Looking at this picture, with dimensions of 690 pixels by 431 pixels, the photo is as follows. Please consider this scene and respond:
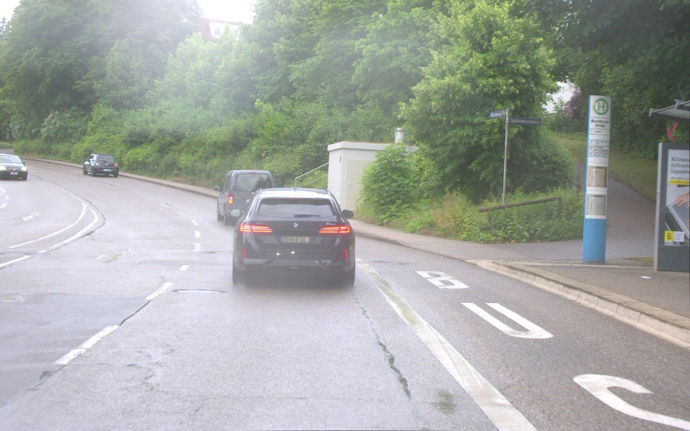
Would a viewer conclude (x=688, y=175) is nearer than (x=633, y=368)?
No

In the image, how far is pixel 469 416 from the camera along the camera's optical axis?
854cm

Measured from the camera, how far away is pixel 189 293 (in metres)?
17.9

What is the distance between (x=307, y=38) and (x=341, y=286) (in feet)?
183

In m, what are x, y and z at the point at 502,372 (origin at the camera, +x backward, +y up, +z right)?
(-10.68, -1.39, 1.39)

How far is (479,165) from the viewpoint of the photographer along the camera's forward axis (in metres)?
37.4

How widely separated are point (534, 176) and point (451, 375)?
90.3 ft

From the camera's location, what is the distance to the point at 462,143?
3672 centimetres

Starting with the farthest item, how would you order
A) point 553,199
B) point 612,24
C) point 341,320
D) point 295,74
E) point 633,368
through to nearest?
1. point 295,74
2. point 553,199
3. point 612,24
4. point 341,320
5. point 633,368

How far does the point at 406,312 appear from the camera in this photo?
15552 millimetres

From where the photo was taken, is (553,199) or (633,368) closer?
(633,368)

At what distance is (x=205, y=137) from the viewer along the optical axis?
253 ft

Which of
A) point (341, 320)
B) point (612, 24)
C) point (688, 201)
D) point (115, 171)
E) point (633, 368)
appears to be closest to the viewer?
point (633, 368)

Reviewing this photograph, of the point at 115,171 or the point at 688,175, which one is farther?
the point at 115,171

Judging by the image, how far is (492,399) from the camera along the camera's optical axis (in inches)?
365

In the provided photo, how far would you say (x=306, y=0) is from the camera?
7439 cm

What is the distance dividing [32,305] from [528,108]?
76.0ft

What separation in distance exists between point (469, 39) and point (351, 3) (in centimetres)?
1869

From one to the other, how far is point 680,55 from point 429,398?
596 inches

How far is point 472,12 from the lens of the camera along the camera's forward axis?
150 feet

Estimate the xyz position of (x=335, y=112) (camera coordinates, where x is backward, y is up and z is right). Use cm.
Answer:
(-5978, 474, -38)

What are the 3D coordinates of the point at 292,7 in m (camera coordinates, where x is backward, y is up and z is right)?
(-75.72, 12.42, -3.09)

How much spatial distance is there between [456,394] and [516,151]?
2395 centimetres
